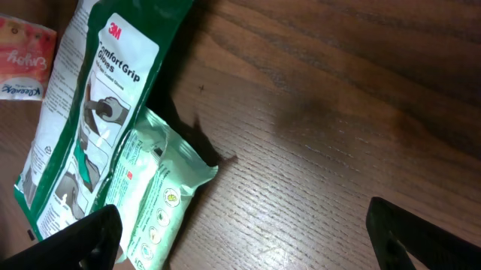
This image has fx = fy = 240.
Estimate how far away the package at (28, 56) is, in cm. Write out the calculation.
Real span ≈ 7.1 cm
Endpoints: (28, 22), (28, 99)
Span in the image = 99 − 22 = 77 px
Distance = focal length × real span ÷ span in the image = 240 × 7.1 ÷ 77 = 22.1 cm
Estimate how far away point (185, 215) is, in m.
0.188
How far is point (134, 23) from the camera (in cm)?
16.1
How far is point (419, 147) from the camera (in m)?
0.120
